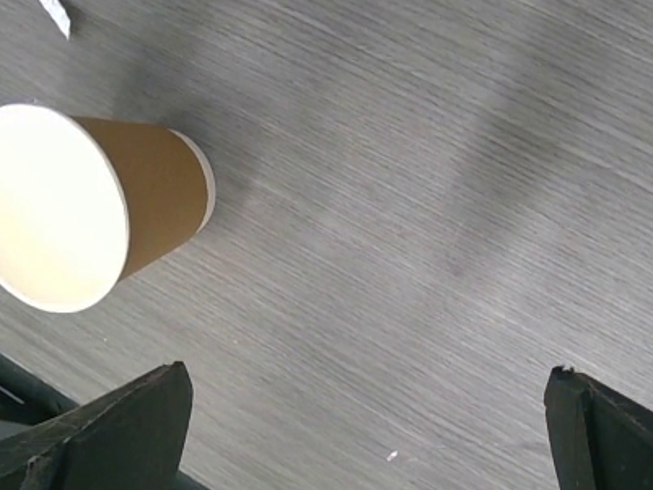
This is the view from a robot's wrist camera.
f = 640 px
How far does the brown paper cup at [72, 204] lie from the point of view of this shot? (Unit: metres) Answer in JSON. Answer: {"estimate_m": 0.260}
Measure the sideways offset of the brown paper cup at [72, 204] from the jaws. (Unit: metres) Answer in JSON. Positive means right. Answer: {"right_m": -0.124}
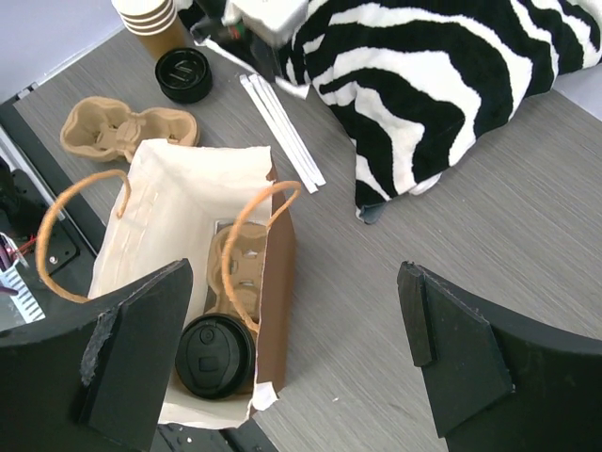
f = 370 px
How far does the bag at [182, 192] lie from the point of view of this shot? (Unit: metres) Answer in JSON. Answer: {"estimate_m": 0.376}
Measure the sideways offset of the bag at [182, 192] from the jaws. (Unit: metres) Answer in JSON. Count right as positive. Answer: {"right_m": -0.120}
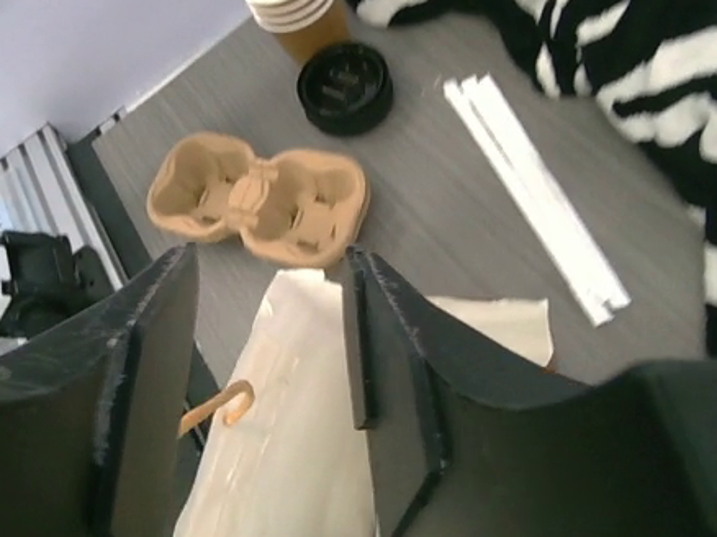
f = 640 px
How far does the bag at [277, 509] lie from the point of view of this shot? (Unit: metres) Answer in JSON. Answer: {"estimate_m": 0.296}
